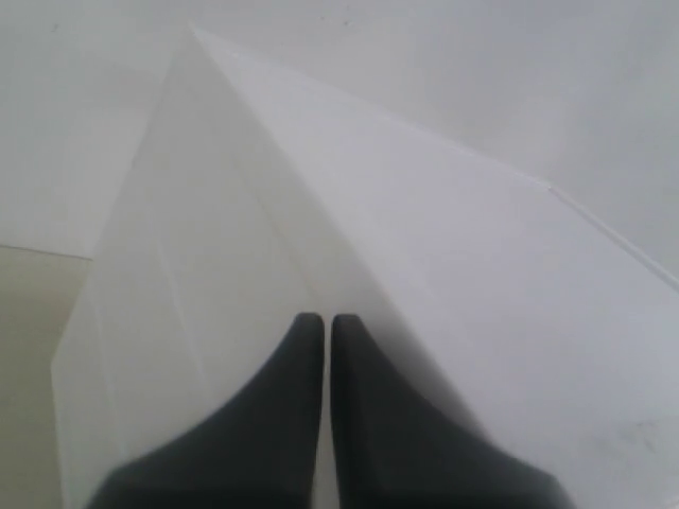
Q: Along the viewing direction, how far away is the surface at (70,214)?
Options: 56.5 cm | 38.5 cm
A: 38.5 cm
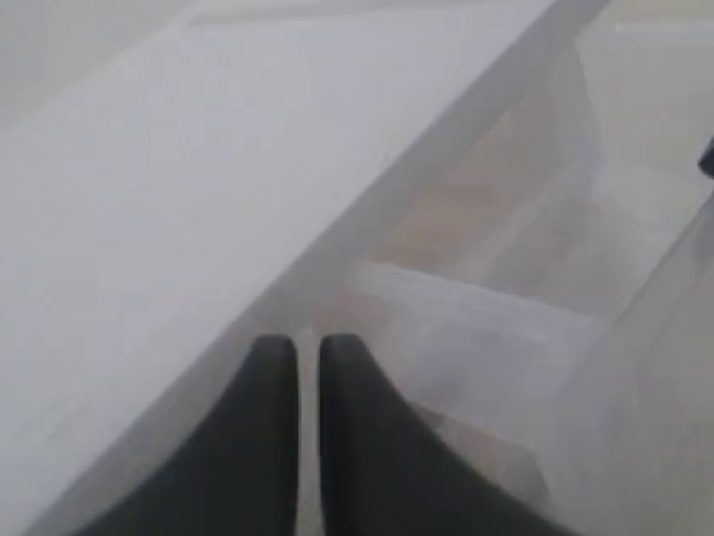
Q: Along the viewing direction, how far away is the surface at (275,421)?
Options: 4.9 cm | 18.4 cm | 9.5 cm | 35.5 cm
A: 9.5 cm
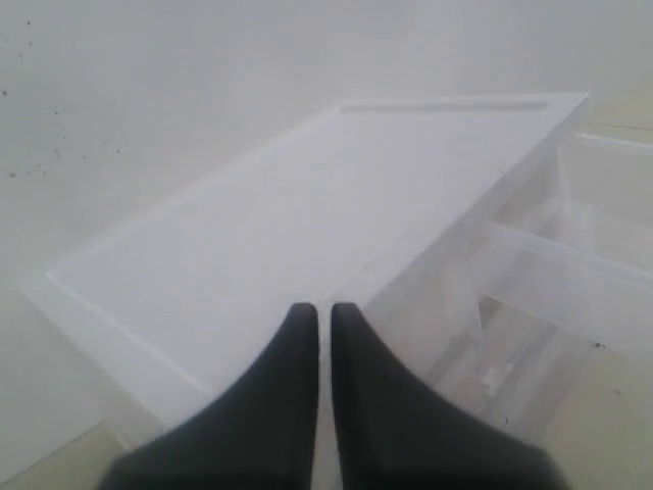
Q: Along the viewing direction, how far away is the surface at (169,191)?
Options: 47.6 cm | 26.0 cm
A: 47.6 cm
